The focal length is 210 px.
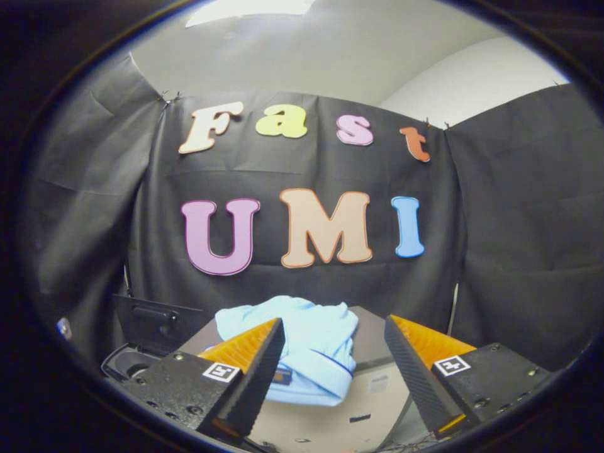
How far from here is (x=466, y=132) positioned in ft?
2.736

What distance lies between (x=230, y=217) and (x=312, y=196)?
0.293 metres

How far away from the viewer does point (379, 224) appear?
0.744m

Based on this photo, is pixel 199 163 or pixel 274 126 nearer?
pixel 199 163

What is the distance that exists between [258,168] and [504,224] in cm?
114.8

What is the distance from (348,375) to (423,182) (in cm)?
95.7

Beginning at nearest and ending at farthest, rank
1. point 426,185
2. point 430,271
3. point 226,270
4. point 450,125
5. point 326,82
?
point 226,270 → point 430,271 → point 426,185 → point 450,125 → point 326,82

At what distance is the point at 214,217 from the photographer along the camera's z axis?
0.682 m

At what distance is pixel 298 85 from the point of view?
1.471 metres

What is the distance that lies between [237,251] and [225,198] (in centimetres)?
21.6

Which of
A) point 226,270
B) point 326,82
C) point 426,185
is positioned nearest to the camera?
point 226,270

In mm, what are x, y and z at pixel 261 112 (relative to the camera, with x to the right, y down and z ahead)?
(-205, -584, 782)

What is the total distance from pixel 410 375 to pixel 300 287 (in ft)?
2.050

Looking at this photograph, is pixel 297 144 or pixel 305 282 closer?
pixel 305 282

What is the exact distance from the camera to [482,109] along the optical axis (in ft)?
2.312

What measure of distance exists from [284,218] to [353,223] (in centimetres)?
24.2

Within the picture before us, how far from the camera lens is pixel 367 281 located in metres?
0.694

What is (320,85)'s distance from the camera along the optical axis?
1497 millimetres

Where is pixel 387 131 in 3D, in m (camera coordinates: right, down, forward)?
(0.406, -0.558, 0.866)

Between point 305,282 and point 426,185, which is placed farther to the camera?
point 426,185

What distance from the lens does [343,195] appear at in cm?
73.1

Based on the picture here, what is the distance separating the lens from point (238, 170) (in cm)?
71.0

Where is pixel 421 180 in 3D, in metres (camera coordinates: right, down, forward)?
(0.559, -0.263, 0.839)
